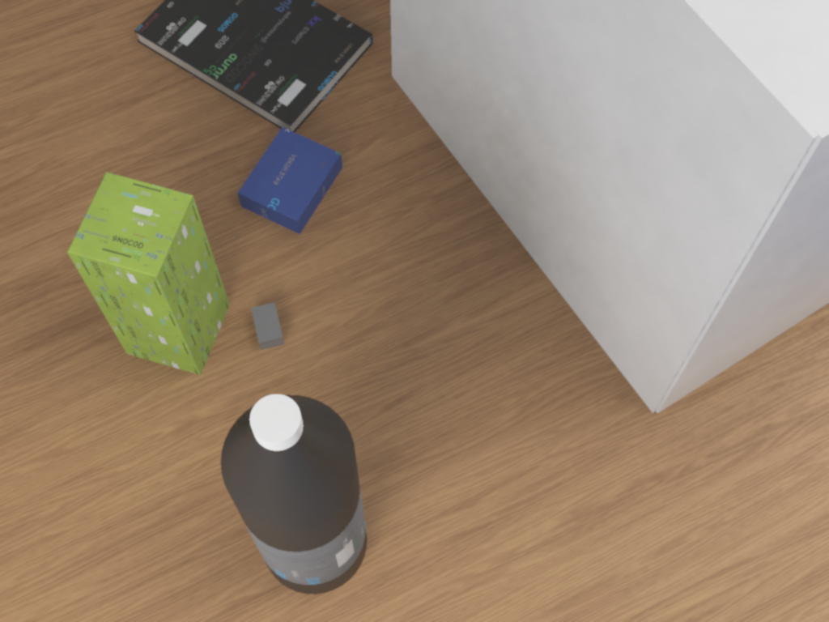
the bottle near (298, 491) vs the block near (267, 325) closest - the bottle
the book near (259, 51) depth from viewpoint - 1139 millimetres
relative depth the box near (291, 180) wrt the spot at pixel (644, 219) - 243 millimetres
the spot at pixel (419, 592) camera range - 931 millimetres
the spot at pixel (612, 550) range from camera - 946 millimetres
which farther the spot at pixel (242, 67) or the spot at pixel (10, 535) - the spot at pixel (242, 67)
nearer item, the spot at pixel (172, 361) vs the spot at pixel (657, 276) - the spot at pixel (657, 276)
